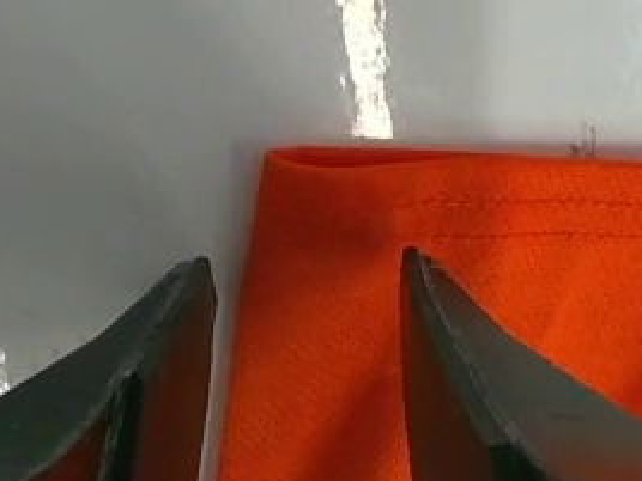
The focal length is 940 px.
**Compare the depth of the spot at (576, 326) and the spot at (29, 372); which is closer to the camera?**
The spot at (29, 372)

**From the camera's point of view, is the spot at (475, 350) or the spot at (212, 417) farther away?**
The spot at (212, 417)

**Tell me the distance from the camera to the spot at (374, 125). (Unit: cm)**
15.0 cm

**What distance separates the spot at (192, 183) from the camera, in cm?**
14.6 cm

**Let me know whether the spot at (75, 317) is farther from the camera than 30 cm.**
No

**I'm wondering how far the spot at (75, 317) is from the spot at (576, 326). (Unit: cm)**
8.9 cm

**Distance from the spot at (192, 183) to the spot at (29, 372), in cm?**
4.0 cm

